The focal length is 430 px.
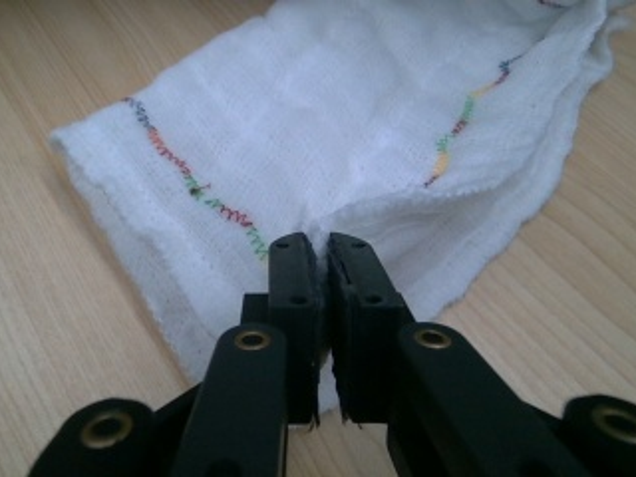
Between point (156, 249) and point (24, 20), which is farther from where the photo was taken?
point (24, 20)

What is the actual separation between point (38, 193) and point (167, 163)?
1.87 inches

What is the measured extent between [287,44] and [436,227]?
0.319 ft

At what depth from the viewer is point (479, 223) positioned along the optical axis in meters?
0.167

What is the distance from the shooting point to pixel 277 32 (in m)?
0.181

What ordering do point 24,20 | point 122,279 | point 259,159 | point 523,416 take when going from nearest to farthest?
point 523,416
point 122,279
point 259,159
point 24,20

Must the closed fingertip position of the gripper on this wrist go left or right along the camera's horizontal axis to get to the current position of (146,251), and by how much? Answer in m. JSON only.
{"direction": "left", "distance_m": 0.051}

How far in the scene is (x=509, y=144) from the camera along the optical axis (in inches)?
6.95

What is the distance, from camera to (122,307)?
0.431 ft

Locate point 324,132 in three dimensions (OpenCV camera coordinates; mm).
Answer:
(2, -40, 163)

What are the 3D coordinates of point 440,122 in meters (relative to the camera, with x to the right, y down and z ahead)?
(0.050, -0.048, 0.181)

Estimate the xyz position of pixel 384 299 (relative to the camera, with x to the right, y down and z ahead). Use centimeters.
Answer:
(1.2, 1.1, 7.8)

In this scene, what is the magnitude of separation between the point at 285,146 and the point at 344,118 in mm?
29

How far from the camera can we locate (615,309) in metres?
0.166

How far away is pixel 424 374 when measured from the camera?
6.2cm

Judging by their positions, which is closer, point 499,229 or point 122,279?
point 122,279

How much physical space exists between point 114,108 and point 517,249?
0.530 feet

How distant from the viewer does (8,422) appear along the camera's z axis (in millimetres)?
113

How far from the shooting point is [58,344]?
4.89 inches

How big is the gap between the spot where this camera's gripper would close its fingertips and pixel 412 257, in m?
0.048

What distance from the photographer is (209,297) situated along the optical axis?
118 mm

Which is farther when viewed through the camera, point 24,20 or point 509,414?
point 24,20

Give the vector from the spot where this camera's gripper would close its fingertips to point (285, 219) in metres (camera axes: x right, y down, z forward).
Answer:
(-0.010, -0.012, 0.024)

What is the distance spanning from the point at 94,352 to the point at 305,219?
7.6 cm

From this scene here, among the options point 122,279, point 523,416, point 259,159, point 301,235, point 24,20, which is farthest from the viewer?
point 24,20

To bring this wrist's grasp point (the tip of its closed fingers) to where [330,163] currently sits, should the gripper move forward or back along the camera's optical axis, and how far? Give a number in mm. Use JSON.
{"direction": "forward", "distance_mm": 44}

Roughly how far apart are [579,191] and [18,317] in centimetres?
21.5
